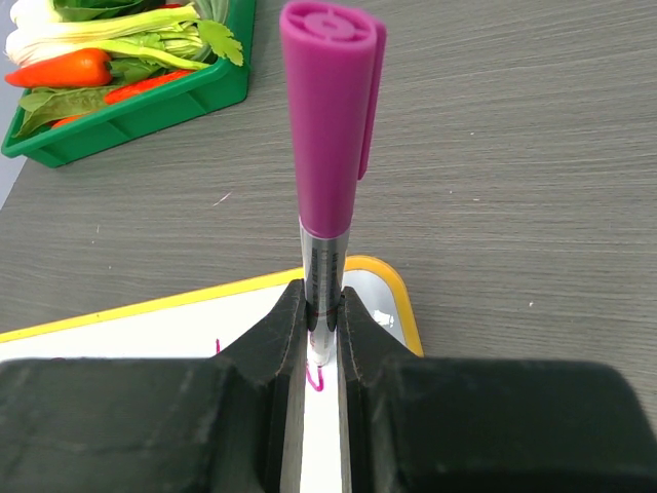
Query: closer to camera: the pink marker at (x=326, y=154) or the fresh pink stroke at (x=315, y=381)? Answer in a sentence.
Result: The nearer one is the pink marker.
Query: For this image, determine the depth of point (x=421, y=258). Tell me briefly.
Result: Estimated at 321 mm.
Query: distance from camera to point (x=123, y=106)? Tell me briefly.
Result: About 457 mm from the camera.
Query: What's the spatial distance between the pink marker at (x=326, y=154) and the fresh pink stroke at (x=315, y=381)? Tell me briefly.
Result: Straight line: 157 mm.
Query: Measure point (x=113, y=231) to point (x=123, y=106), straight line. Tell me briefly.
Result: Best guess: 146 mm.
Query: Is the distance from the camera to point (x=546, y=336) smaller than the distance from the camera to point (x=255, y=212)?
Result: Yep
